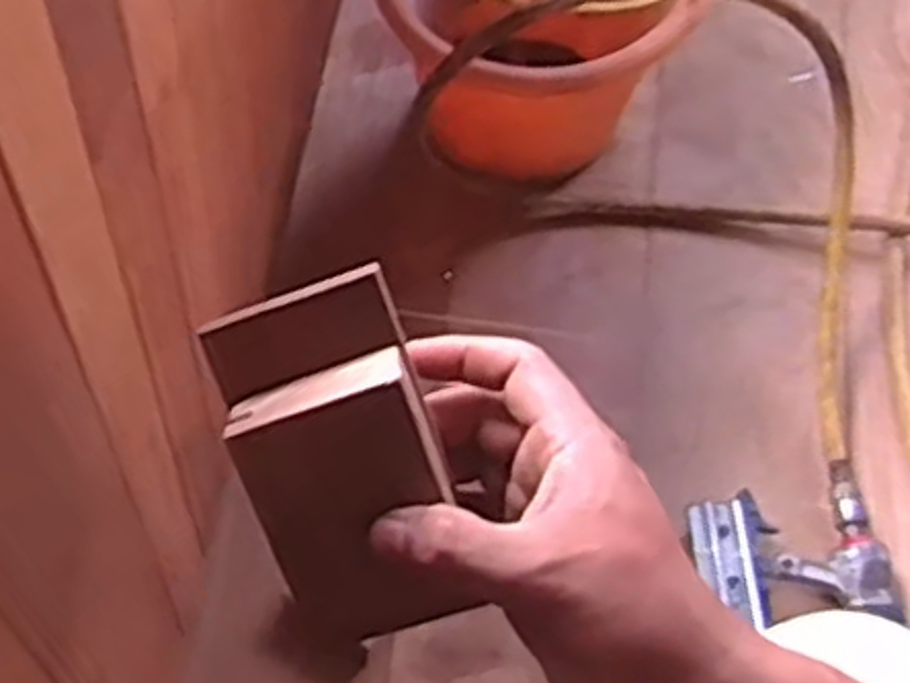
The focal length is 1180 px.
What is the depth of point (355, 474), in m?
0.383
